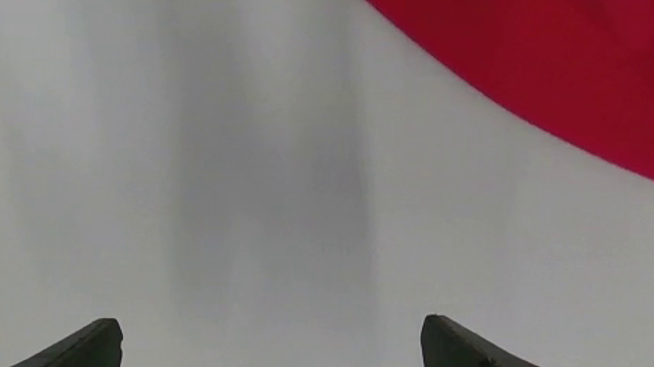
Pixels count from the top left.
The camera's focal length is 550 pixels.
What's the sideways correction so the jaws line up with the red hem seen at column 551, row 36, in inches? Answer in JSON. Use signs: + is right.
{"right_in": 3.7}
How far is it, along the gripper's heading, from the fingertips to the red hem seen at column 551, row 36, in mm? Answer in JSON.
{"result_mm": 93}
